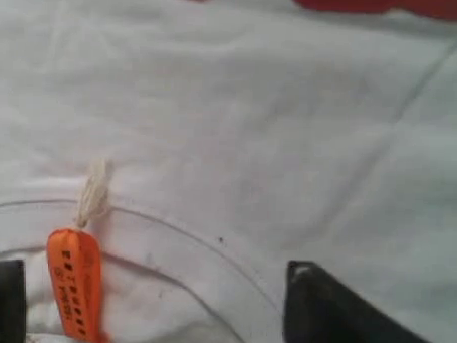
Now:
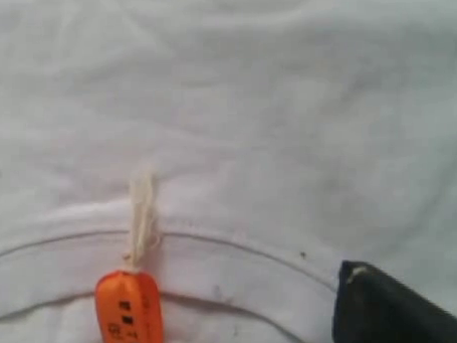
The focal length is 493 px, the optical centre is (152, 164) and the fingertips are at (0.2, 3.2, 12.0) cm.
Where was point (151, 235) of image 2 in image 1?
[98, 207]
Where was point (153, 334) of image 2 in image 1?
[92, 284]
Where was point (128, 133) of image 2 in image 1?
[92, 126]
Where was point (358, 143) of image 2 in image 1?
[272, 157]
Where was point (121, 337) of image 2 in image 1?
[63, 279]
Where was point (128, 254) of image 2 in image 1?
[75, 218]
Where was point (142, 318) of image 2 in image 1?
[79, 267]
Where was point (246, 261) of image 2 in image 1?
[174, 238]
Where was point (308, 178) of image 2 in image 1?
[230, 180]
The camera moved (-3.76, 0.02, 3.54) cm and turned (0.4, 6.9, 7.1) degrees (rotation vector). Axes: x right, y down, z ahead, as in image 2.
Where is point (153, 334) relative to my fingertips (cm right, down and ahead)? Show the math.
In image 1: (92, 284)
Lens distortion: small
Corrected for the turn = (92, 284) rotated by (-0.4, -6.9, -7.1) degrees = (47, 301)
Parallax in x = 47 − 153 = -106 px
Pixels from centre = 47 − 152 = -105 px
Depth = (focal length × move right − pixels from centre × move ahead) / parallax = (493 × (-3.76) − (-105) × 3.54) / (-106) = (-1853.68 − (-371.7)) / (-106) = -1481.98 / (-106) = 14.0 cm
Right of the camera = (x − centre x) × depth / focal length = (153 − 152) × 14.0 / 493 = 0.0 cm
Down from the camera = (y − centre y) × depth / focal length = (334 − 164) × 14.0 / 493 = 4.8 cm
Offset = (right, down, depth) − fingertips = (0.0, 4.8, 14.0) − (0.2, 3.2, 12.0) = (-0.2, 1.6, 2.0) cm
Between the fingers? no
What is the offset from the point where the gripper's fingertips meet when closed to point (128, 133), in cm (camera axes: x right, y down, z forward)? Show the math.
In image 1: (92, 126)
Lens distortion: small
Corrected for the turn = (92, 126) rotated by (-0.4, -6.9, -7.1) degrees = (27, 140)
Parallax in x = 27 − 128 = -101 px
Pixels from centre = 27 − 152 = -125 px
Depth = (focal length × move right − pixels from centre × move ahead) / parallax = (493 × (-3.76) − (-125) × 3.54) / (-101) = (-1853.68 − (-442.5)) / (-101) = -1411.18 / (-101) = 14.0 cm
Right of the camera = (x − centre x) × depth / focal length = (128 − 152) × 14.0 / 493 = -0.7 cm
Down from the camera = (y − centre y) × depth / focal length = (133 − 164) × 14.0 / 493 = -0.9 cm
Offset = (right, down, depth) − fingertips = (-0.7, -0.9, 14.0) − (0.2, 3.2, 12.0) = (-0.9, -4.1, 2.0) cm
Between the fingers? no
